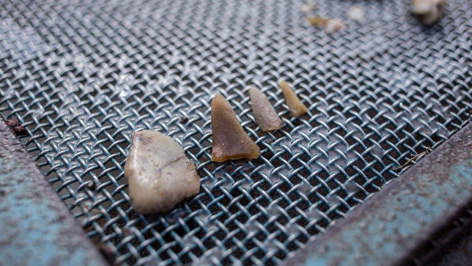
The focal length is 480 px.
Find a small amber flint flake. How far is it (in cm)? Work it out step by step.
Location: (229, 134)
Edges: (213, 98), (240, 158)
Apparent size = √((240 − 213)² + (158 − 98)²) = 66 px
Real size ≈ 2.0 cm
Depth = focal length × real size / apparent size = 480 × 2.0 / 66 = 14.5 cm
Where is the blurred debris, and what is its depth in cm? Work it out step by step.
Location: (326, 23)
Edges: (306, 19), (344, 27)
Apparent size = √((344 − 306)² + (27 − 19)²) = 39 px
Real size ≈ 1.6 cm
Depth = focal length × real size / apparent size = 480 × 1.6 / 39 = 19.7 cm
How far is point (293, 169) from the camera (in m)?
0.140
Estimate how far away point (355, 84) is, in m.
0.166
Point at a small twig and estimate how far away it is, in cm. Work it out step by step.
Location: (412, 160)
Edges: (394, 170), (430, 148)
Apparent size = √((430 − 394)² + (170 − 148)²) = 42 px
Real size ≈ 1.3 cm
Depth = focal length × real size / apparent size = 480 × 1.3 / 42 = 14.9 cm
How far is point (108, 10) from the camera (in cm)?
19.8
